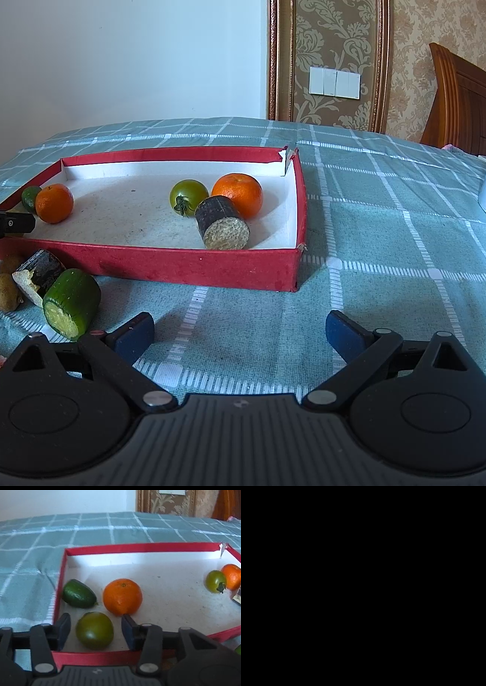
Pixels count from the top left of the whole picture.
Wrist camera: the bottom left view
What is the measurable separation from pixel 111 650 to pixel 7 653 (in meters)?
0.115

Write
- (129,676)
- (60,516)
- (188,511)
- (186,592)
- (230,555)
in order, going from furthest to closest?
1. (188,511)
2. (60,516)
3. (230,555)
4. (186,592)
5. (129,676)

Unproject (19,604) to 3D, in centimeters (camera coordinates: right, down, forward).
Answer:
(-13.1, 2.4, 20.8)

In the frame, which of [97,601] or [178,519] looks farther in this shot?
[178,519]

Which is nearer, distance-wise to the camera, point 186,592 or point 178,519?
point 186,592

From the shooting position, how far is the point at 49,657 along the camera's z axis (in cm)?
6.7

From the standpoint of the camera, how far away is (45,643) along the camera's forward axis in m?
0.078

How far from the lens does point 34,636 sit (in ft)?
0.273

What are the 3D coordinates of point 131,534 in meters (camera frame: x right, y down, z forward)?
(0.028, -0.129, 0.422)

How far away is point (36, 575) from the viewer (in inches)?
10.31

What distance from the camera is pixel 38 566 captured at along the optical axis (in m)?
0.285

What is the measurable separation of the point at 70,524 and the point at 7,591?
304 millimetres

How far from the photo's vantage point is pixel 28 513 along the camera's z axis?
27.00 inches

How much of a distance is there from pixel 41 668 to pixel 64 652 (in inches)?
2.71

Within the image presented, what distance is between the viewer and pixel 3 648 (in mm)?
67

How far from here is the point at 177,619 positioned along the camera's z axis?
205 mm

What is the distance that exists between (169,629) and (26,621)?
16.5 cm
